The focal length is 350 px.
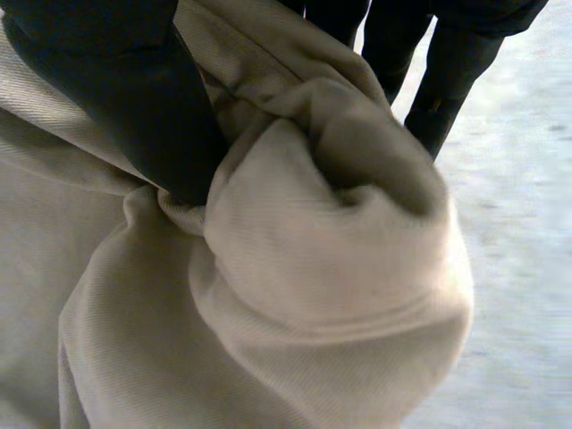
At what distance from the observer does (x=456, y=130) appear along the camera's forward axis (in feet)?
1.889

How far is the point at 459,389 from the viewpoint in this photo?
18.66 inches

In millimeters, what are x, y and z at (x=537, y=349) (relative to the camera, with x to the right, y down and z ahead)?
(351, 191, 481)

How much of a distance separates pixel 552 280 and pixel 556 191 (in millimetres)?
139

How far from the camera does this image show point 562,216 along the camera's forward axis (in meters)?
0.528

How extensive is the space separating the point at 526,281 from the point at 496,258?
5.0 cm

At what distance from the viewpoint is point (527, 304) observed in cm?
49.7

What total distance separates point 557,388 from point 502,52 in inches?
21.14

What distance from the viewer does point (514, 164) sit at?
55.5 cm

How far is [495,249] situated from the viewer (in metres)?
0.521

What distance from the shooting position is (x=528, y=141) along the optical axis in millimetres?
564

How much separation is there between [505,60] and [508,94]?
0.068 meters

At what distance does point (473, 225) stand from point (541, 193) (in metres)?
0.121

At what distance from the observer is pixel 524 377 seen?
18.61 inches

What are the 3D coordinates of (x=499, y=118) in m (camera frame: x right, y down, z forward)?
(0.358, -0.154, 0.578)

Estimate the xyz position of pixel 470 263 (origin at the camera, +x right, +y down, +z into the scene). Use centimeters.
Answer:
(27.8, 7.7, 51.8)

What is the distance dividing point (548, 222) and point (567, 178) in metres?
0.083

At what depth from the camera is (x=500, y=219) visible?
0.533 m
